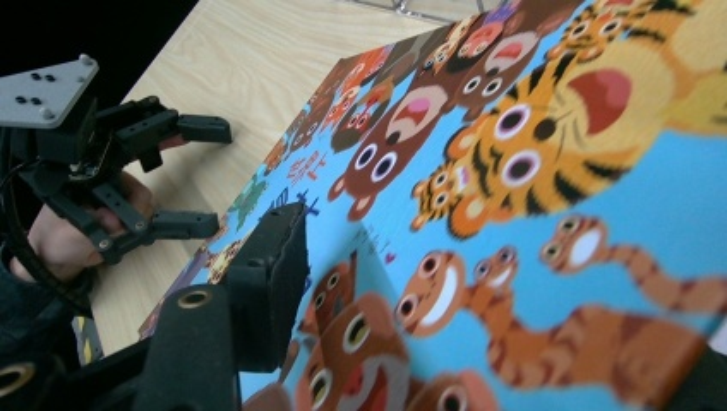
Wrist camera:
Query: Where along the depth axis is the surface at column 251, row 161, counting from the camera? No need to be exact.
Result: Looking through the camera, the surface at column 251, row 161 is about 30cm away.
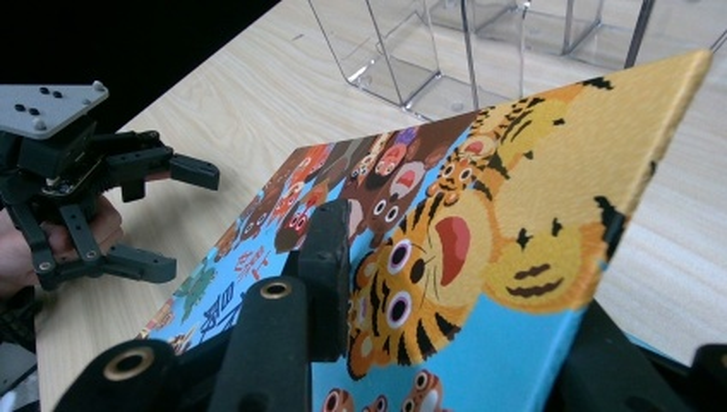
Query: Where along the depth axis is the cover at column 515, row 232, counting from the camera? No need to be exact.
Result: Looking through the camera, the cover at column 515, row 232 is about 7cm away.
